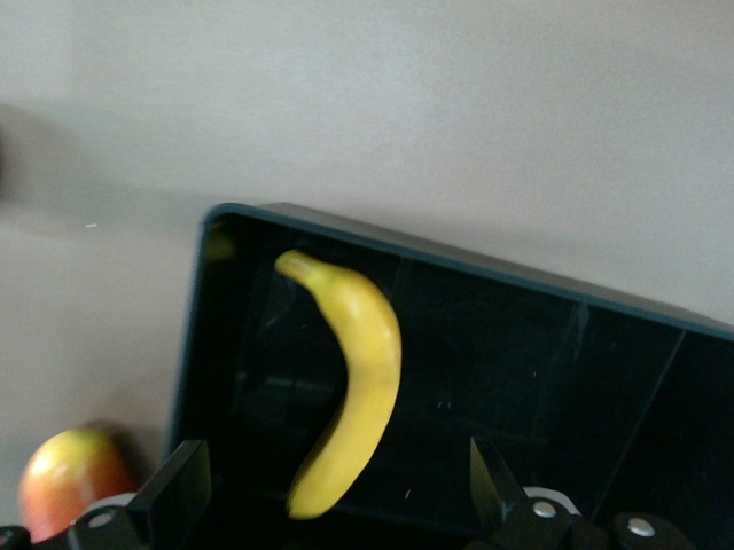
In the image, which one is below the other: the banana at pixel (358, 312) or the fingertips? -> the fingertips
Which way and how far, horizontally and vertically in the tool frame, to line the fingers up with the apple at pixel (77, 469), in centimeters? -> left 18.0 centimeters and down 7.1 centimeters
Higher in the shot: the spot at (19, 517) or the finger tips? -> the finger tips
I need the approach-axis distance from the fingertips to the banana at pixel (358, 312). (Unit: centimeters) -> 10.1 centimeters
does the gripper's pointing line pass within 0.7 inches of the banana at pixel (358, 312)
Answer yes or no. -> no
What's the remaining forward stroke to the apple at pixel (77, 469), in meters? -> 0.116 meters
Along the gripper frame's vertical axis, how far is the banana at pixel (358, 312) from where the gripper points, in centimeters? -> up 3.4 centimeters
